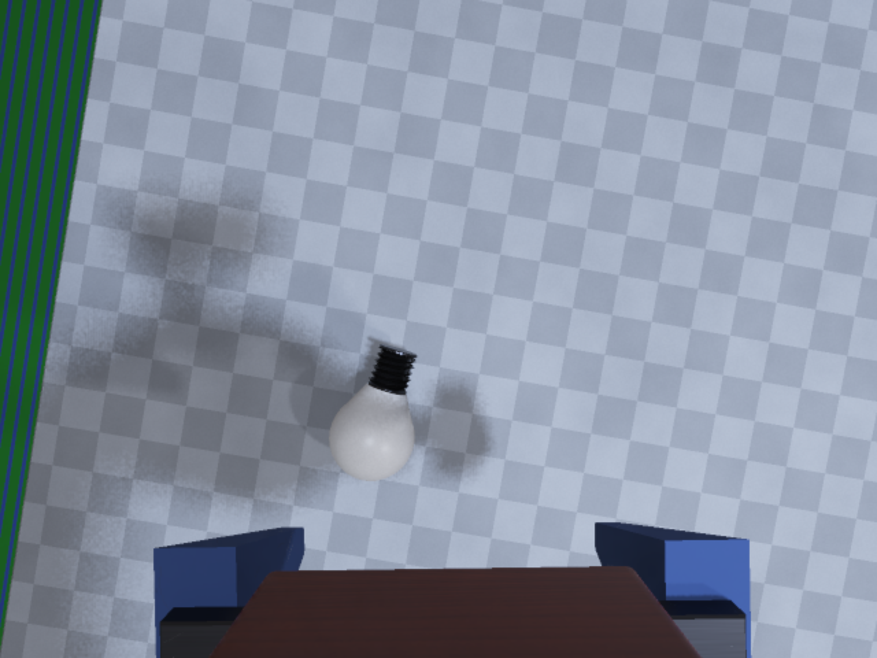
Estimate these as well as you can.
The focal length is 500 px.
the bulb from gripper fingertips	5.9 centimetres.
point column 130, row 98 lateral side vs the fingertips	Left.
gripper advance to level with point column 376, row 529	7.8 centimetres.
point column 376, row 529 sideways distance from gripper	Left 3.2 centimetres.
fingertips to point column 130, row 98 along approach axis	7.3 centimetres.
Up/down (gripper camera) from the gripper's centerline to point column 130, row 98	Up.
